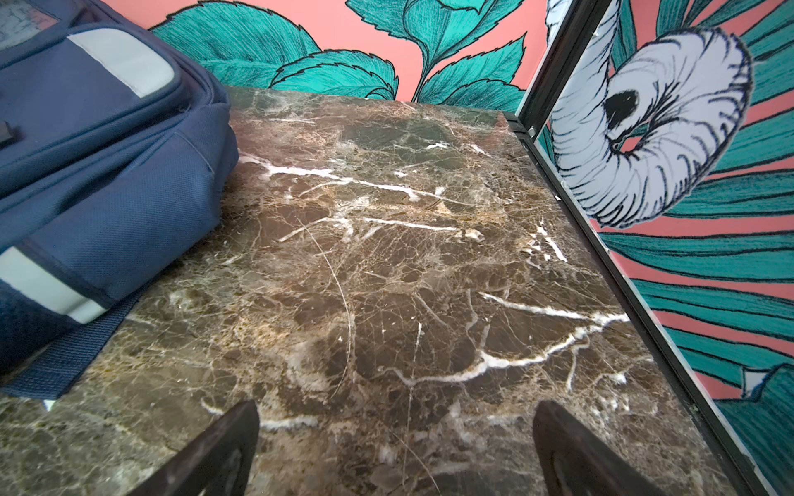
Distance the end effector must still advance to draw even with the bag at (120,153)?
11 cm
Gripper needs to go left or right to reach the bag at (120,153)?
Left
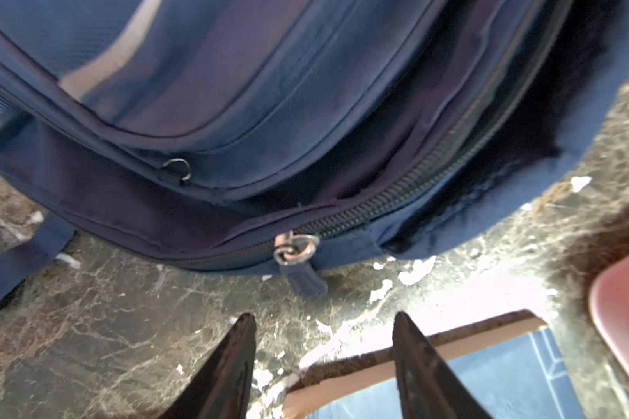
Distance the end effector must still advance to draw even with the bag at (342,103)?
4 cm
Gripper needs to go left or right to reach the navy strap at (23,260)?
Left
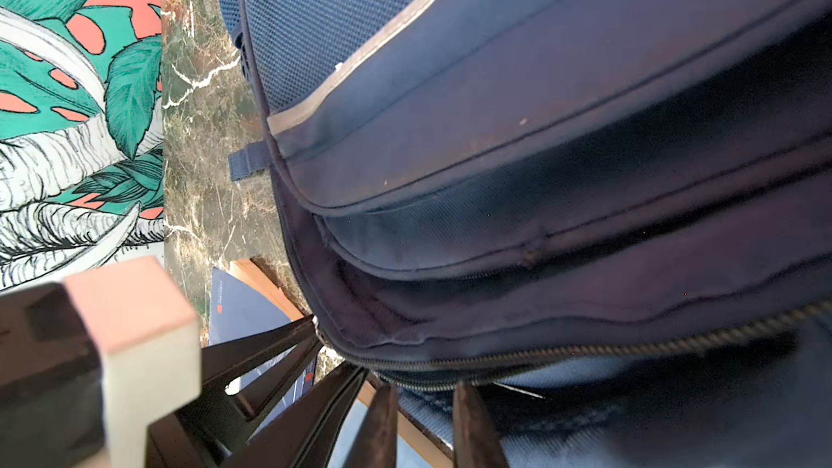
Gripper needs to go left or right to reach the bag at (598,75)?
Right
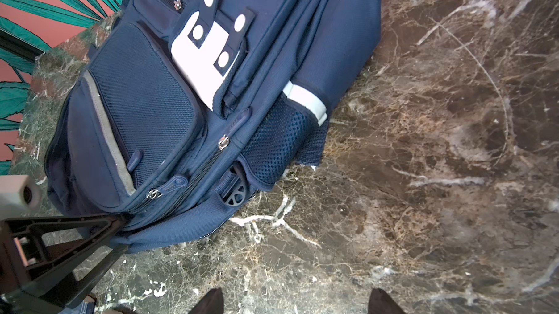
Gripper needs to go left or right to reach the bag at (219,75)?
Left
